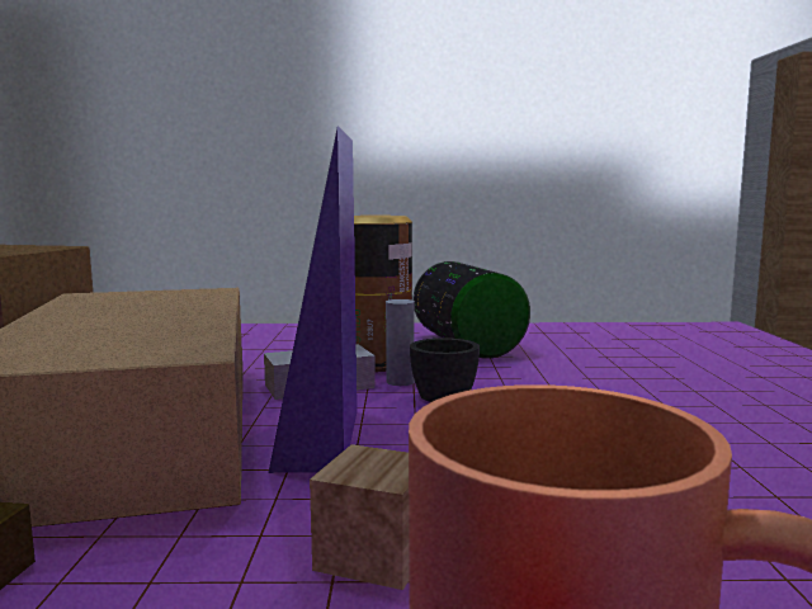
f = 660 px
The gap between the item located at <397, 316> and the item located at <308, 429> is 0.06 meters.
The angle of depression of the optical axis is 10°.
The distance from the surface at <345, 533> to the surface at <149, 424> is 0.11 meters.
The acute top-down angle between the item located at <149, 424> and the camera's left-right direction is 77°.
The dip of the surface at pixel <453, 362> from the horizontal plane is 87°.
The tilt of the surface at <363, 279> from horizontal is 90°.
